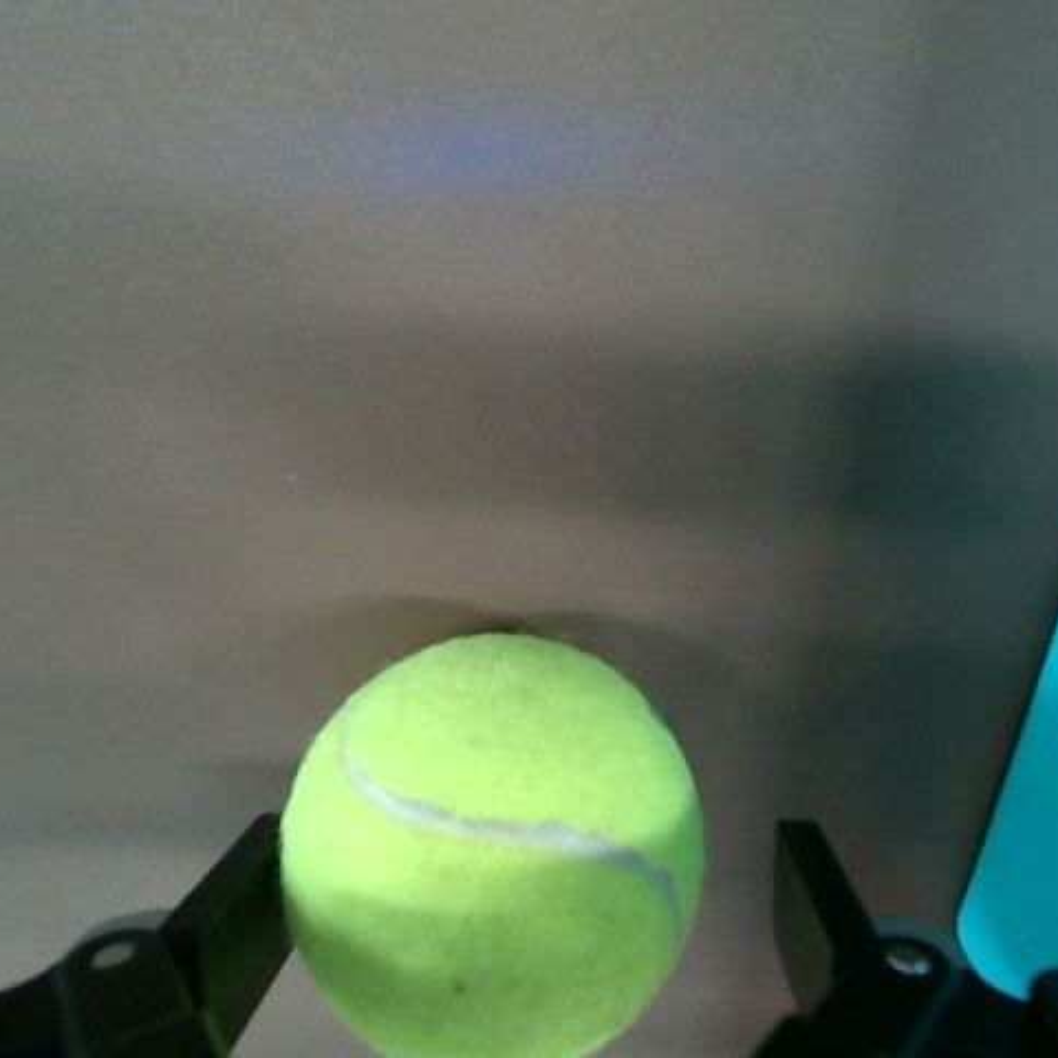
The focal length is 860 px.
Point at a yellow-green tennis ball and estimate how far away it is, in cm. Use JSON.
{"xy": [492, 838], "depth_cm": 11.7}
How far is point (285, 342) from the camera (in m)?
0.13
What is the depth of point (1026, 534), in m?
0.16
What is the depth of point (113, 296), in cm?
12.6
